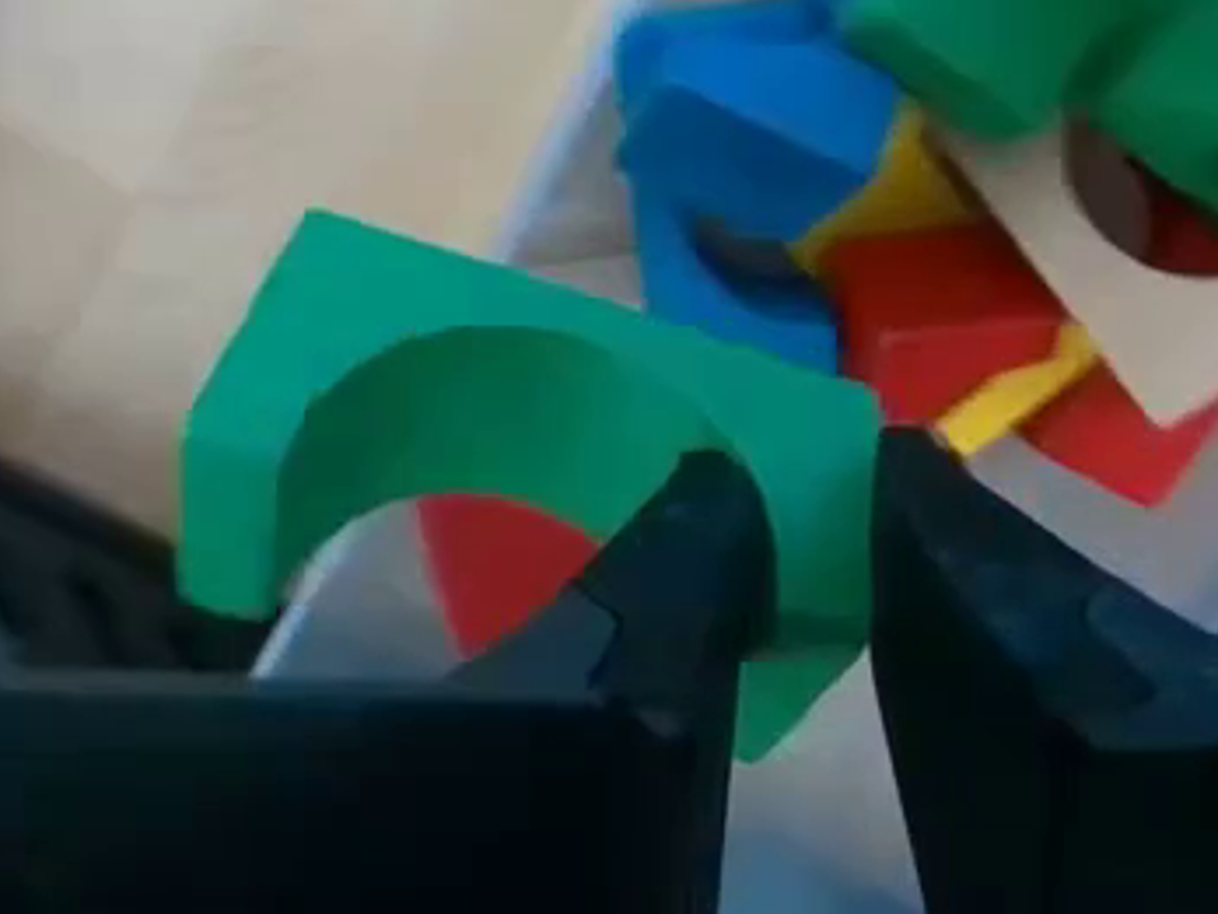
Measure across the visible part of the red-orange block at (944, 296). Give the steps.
Real size ≈ 2.9 cm
Opposite edges: (931, 230), (965, 398)
Apparent size = sqrt((965 - 931)^2 + (398 - 230)^2) = 171 px
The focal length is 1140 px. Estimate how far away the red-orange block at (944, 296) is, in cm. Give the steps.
Depth = focal length * real size / apparent size = 1140 * 2.9 / 171 = 19.3 cm
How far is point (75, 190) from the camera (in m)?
0.209
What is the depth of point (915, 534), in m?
0.081
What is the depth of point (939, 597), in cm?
7.6
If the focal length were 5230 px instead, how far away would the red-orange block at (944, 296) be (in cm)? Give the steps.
Depth = focal length * real size / apparent size = 5230 * 2.9 / 171 = 88.7 cm
